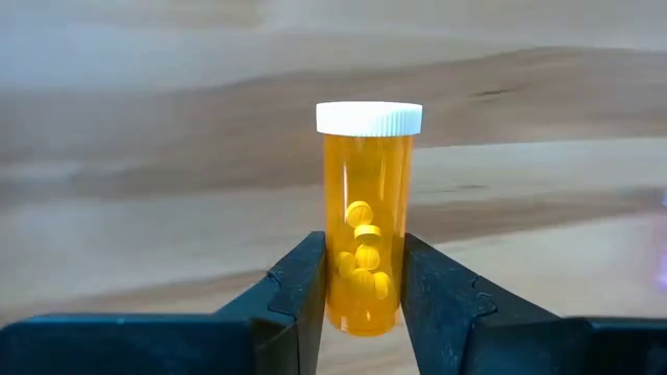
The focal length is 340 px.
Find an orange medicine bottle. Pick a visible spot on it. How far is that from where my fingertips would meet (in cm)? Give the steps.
Where the fingertips would meet: at (366, 249), depth: about 11.0 cm
Orange medicine bottle: at (369, 129), depth: about 8.0 cm
Ahead = object depth - fingertip depth = 8.0 - 11.0 = -3.0 cm
Right of the fingertips: about -0.2 cm
Down from the fingertips: about -3.3 cm
Straight-line distance = sqrt(ahead^2 + right^2 + down^2) = sqrt((-3.0)^2 + (-0.2)^2 + (-3.3)^2) = 4.5 cm
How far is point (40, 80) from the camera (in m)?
0.106
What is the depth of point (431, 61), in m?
0.139
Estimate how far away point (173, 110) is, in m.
0.118
